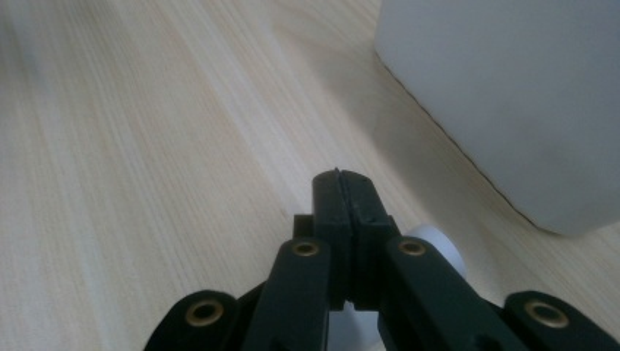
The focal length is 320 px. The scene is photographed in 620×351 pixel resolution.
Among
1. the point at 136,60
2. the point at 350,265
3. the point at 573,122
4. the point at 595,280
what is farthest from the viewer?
the point at 136,60

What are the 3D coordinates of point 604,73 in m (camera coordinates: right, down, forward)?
(0.081, -0.028, 0.087)

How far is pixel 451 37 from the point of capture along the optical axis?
0.127 metres

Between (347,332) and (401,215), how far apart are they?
6.2 centimetres

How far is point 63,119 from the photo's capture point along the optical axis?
15.5 centimetres

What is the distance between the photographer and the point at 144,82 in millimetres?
167

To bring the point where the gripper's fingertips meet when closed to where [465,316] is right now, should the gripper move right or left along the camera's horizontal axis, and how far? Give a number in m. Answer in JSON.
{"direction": "right", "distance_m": 0.017}

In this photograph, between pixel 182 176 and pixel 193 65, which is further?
pixel 193 65

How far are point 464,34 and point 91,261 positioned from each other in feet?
0.560

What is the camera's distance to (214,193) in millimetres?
141

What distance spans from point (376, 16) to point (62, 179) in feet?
0.627

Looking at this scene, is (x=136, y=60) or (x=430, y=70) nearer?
(x=430, y=70)

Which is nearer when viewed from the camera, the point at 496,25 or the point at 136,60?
the point at 496,25

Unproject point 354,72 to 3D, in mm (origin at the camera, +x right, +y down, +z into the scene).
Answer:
(25, -57, 176)

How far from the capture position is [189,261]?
12.7 cm

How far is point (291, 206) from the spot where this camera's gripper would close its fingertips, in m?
0.032

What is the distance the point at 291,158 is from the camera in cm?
15.0

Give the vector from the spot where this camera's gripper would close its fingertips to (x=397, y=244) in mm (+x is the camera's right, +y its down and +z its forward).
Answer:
(11, 9, -41)

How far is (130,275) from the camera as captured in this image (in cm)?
12.4

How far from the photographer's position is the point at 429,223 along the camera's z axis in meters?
0.139

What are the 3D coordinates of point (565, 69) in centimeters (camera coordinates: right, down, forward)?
(7.7, -3.2, 9.5)

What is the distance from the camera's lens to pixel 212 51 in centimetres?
17.9

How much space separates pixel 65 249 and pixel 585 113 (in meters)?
0.192

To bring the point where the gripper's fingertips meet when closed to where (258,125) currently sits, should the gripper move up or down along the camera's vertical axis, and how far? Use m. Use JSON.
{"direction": "up", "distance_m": 0.031}

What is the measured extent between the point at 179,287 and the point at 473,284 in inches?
4.59

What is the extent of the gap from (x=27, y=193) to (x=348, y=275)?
146 mm

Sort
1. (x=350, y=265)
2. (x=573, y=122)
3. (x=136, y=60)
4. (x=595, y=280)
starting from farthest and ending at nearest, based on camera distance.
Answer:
(x=136, y=60), (x=595, y=280), (x=573, y=122), (x=350, y=265)
